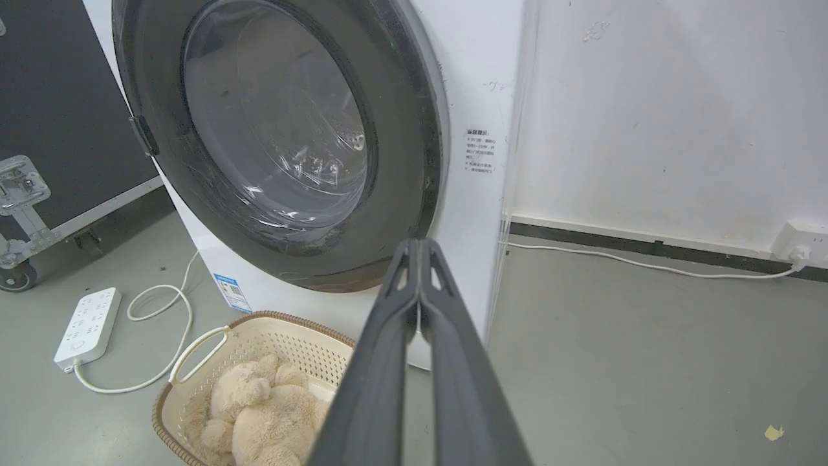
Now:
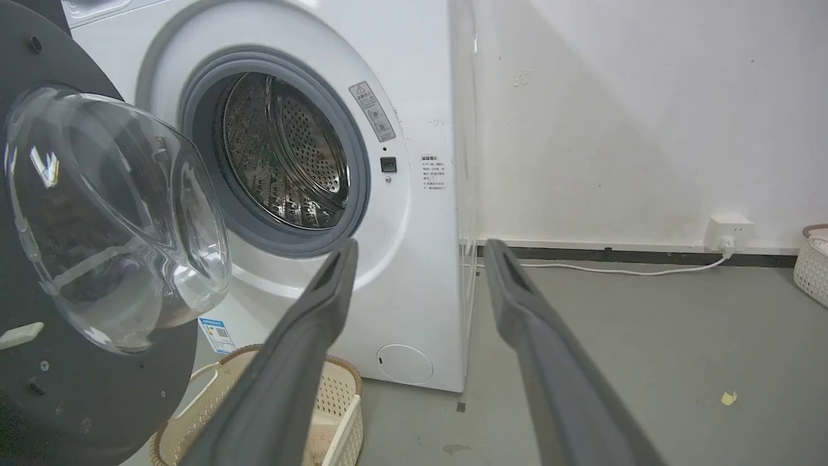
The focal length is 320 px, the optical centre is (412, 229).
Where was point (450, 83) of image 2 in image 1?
[520, 33]
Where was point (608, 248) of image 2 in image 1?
[659, 242]
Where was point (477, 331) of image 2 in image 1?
[500, 317]
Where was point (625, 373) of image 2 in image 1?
[659, 388]
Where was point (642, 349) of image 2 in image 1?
[683, 363]
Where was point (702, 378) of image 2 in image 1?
[745, 405]
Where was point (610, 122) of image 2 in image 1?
[694, 96]
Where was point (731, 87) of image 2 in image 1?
out of view
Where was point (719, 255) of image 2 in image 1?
[788, 265]
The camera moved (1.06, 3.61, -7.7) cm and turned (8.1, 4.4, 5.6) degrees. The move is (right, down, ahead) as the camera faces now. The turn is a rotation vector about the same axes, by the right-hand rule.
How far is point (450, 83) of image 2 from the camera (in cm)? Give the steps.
Match in image 1: (520, 33)
Lens distortion: small
Without the rotation = (520, 33) rotated by (-8.1, -4.4, -5.6) degrees = (471, 86)
Parallax in x = 471 − 450 = 21 px
Pixels from centre = 471 − 412 = 59 px
Depth = (focal length × move right − pixels from centre × move ahead) ÷ parallax = (320 × 1.06 − 59 × (-7.7)) ÷ 21 = (339.2 − (-454.3)) ÷ 21 = 793.5 ÷ 21 = 37.8 cm
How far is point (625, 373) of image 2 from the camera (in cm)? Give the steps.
Match in image 1: (659, 388)
Lens distortion: too large to triangulate
Depth ≈ 64.8 cm
